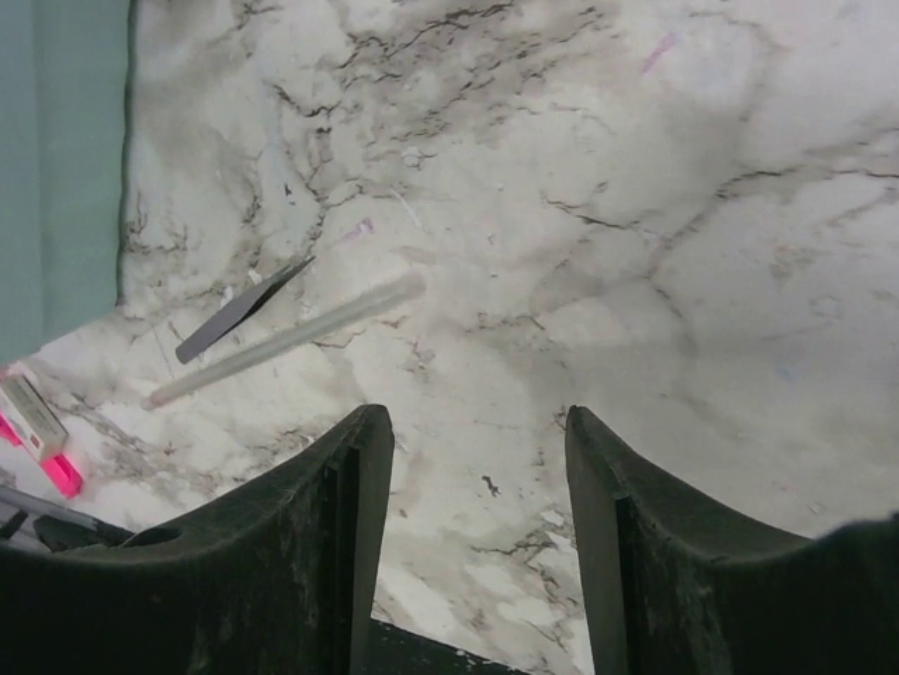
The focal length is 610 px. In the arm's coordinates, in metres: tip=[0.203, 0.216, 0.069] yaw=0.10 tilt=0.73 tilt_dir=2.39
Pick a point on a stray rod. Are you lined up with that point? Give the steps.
Stray rod: pixel (284, 342)
Where the gripper would land if lowered straight down: (570, 349)
Gap right in the image ≈ -0.132 m
Gap up in the image ≈ -0.020 m
Image right, in the arm's axes = (cos(yaw), sin(yaw)) = (cos(0.10), sin(0.10)) = (0.995, 0.100)
Image up, in the arm's axes = (-sin(yaw), cos(yaw)) = (-0.100, 0.995)
Move = gap right × image right + gap up × image up = -0.132 × (0.995, 0.100) + (-0.020) × (-0.100, 0.995) = (-0.129, -0.033) m
Goal = tip + move = (0.203, 0.216) + (-0.129, -0.033) = (0.074, 0.183) m
Length of the move = √((-0.129)² + (-0.033)²) = 0.133 m
Lined up (within 0.02 m)? 0.133 ≥ 0.02, so no
